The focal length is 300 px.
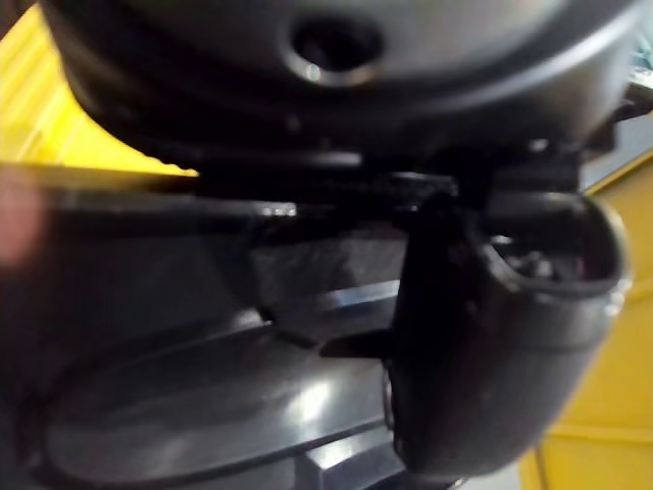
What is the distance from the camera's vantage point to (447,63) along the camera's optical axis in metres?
0.047

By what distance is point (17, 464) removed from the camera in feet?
0.271

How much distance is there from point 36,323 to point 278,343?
0.209 feet

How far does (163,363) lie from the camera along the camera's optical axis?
0.317ft

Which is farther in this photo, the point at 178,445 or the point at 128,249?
the point at 178,445

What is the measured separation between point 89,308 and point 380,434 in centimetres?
12.3

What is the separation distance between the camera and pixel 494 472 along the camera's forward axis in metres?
0.068

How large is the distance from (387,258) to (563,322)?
5.9 cm

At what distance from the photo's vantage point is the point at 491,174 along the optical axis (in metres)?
0.052

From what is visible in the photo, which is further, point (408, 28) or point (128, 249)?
point (128, 249)

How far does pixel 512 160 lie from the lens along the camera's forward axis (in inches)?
2.01

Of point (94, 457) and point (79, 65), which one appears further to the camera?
point (94, 457)

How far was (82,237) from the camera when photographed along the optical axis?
62 millimetres

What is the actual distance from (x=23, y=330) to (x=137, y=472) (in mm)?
61

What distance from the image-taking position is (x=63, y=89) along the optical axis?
175 millimetres

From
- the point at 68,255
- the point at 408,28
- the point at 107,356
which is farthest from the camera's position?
the point at 107,356

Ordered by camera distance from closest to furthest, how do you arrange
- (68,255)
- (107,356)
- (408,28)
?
(408,28) → (68,255) → (107,356)

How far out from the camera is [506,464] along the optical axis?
6.5 cm

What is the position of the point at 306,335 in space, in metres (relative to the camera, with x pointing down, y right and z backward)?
(0.026, -0.012, -0.108)

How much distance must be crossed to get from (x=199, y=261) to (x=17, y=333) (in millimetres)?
48

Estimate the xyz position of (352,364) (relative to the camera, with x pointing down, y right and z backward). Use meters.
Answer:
(0.038, 0.005, -0.114)

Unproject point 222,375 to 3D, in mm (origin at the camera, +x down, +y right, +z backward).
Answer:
(39, -40, -106)

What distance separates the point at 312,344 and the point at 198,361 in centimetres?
3.8
